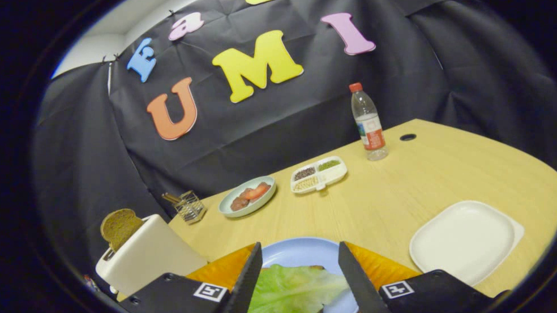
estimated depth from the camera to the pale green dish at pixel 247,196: 555 mm
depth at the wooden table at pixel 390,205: 262 mm
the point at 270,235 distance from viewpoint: 342 mm
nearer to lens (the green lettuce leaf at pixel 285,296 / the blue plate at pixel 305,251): the green lettuce leaf
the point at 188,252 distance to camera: 265 mm
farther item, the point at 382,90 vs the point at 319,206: the point at 382,90
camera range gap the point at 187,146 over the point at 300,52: 132 mm
